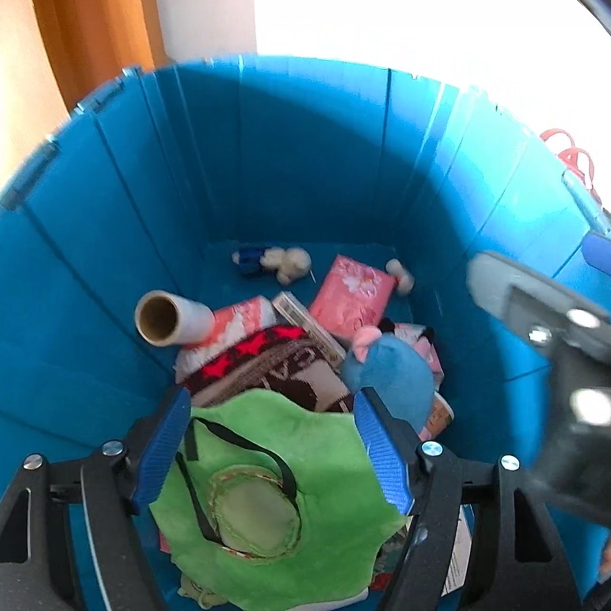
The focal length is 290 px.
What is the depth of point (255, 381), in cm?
24.7
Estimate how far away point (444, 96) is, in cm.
22.6
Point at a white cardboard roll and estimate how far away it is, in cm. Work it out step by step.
Position in the image: (165, 317)
Edges: (165, 346), (181, 297)
Apparent size = √((181 − 165)² + (346 − 297)²) = 52 px
Physical size ≈ 4.5 cm
Distance from the camera = focal length × physical size ÷ apparent size = 290 × 4.5 ÷ 52 = 25.1 cm
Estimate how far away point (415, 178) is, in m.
0.337
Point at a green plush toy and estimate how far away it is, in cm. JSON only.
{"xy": [276, 515], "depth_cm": 17.1}
